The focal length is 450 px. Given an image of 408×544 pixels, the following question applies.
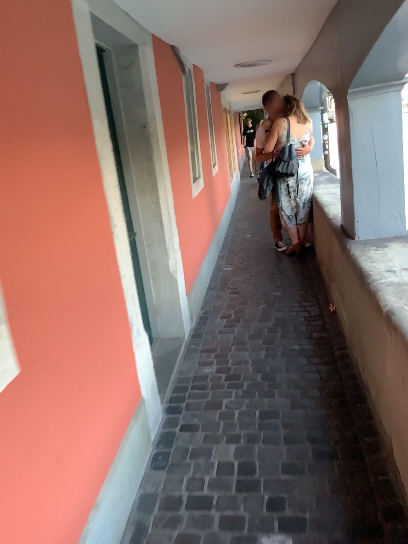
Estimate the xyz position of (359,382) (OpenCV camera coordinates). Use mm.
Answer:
(775, 578, 2252)

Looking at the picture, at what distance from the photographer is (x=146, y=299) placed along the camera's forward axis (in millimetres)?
3047

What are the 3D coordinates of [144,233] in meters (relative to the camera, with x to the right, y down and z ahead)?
(-0.38, -0.21, 2.96)

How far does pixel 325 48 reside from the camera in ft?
10.8

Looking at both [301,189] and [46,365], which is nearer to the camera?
[46,365]

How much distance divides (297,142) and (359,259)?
2756 mm

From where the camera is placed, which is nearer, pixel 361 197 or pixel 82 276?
pixel 82 276

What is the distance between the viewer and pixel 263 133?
186 inches

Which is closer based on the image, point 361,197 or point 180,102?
point 361,197

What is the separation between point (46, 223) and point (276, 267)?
11.1 ft

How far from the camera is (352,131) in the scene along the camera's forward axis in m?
2.63

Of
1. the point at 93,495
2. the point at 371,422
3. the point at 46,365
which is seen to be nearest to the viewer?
the point at 46,365

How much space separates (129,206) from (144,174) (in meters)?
0.24

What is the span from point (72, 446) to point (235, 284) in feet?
9.47

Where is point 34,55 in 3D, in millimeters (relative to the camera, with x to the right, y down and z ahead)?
(-461, -575, 1238)

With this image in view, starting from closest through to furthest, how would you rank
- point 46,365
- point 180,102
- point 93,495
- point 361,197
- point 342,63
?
point 46,365, point 93,495, point 342,63, point 361,197, point 180,102

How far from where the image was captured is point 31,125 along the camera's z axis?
1229 millimetres

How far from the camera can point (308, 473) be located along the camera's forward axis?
1.81m

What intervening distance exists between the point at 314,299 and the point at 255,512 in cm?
216

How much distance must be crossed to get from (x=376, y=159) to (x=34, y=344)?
2.19 metres

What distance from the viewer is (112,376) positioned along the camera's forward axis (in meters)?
1.72

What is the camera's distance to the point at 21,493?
1.10 m

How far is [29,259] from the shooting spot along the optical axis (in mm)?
1196
